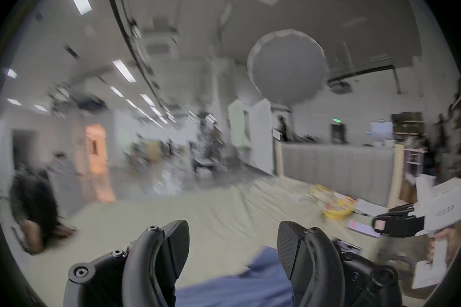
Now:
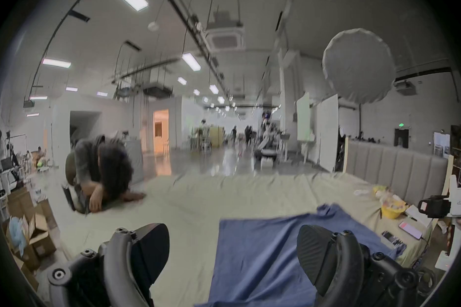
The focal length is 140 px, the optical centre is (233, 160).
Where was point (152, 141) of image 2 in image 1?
[88, 162]
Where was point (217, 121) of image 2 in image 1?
[153, 134]
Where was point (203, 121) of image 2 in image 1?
[139, 135]
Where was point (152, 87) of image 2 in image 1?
[87, 100]
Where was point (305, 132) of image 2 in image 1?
[239, 138]
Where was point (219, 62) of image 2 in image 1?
[153, 70]
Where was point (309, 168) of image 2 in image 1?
[247, 172]
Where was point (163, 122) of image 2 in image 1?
[99, 139]
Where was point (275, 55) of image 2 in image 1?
[208, 62]
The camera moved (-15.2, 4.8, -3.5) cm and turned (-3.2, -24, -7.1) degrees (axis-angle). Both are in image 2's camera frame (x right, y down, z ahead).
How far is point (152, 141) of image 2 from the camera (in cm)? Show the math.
Match in image 1: (88, 162)
Lens distortion: too large to triangulate
Depth by eye: about 684.0 cm
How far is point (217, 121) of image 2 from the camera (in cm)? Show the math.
Match in image 1: (153, 134)
Lens distortion: too large to triangulate
Depth by eye: about 763.0 cm
